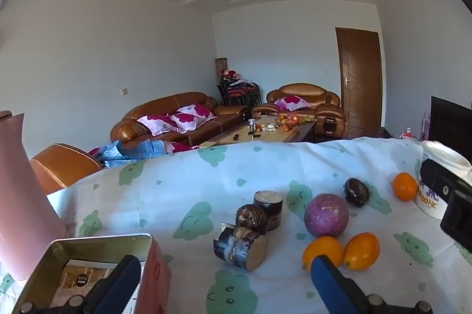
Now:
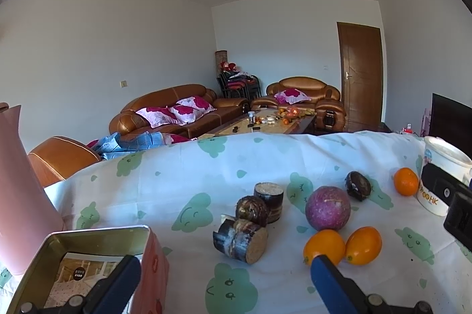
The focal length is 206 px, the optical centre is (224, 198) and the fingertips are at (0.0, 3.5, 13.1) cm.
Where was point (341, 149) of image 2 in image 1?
[340, 156]
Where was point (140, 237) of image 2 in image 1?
[142, 244]
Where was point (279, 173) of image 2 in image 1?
[278, 181]
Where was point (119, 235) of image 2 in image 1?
[122, 243]
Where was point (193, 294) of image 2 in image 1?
[194, 300]
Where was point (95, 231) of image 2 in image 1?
[97, 239]
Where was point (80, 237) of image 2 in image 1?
[83, 244]
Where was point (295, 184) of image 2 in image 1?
[294, 191]
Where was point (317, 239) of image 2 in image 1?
[315, 245]
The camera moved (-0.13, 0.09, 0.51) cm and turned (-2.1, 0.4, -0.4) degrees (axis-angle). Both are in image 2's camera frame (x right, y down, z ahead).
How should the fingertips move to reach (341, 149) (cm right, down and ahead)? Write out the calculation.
Match in image 1: (340, 156)
Lens distortion: too large to triangulate
Depth: about 27.3 cm
Right of the camera: about 18.1 cm
Down from the camera: about -7.6 cm
From the fingertips = (right, down, depth) - fingertips = (18.1, -7.6, 27.3) - (0.0, 3.5, 13.1) = (18.1, -11.1, 14.2) cm
Would closing now pinch that exact spot? no
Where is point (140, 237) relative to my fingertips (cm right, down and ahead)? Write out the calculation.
Match in image 1: (142, 244)
Lens distortion: small
Corrected for the turn = (142, 244) rotated by (2.1, -0.4, 0.4) degrees = (141, 236)
Shift in x = 141 - 140 = 1 px, too small to triangulate
Depth: about 18.6 cm
Right of the camera: about -8.1 cm
Down from the camera: about 3.7 cm
From the fingertips = (right, down, depth) - fingertips = (-8.1, 3.7, 18.6) - (0.0, 3.5, 13.1) = (-8.1, 0.2, 5.5) cm
Would closing now pinch that exact spot? no
